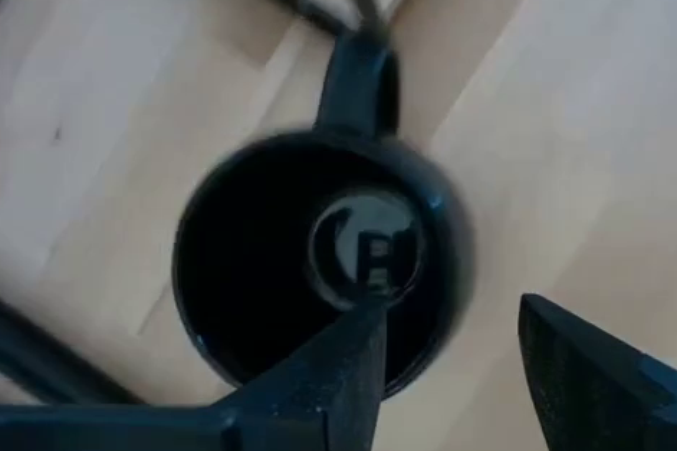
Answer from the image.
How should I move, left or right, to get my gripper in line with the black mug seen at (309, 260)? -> left
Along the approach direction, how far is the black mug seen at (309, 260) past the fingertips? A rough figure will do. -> about 11 cm
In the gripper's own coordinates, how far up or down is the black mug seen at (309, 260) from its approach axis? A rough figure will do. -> down 3 cm
